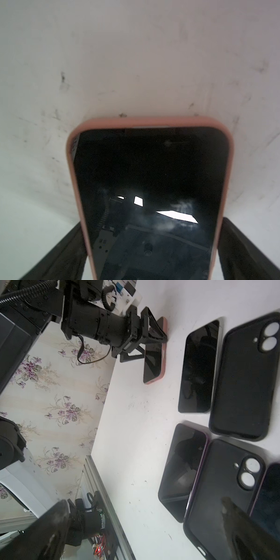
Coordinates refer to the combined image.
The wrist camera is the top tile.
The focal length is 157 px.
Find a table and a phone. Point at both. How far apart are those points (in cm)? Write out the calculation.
Table: at (175, 60), depth ≈ 6.8 cm
Phone: at (151, 169), depth ≈ 7.2 cm
Offset in the image plane ≈ 4.6 cm
Depth offset = 7.2 − 6.8 = 0.4 cm
Total distance = √(offset in the image plane² + depth offset²) = √(4.6² + 0.4²) = 4.6 cm
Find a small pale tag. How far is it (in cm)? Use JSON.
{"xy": [75, 145], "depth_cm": 6.7}
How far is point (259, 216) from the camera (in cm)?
9.8
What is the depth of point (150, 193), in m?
0.076
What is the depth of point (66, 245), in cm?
7.2
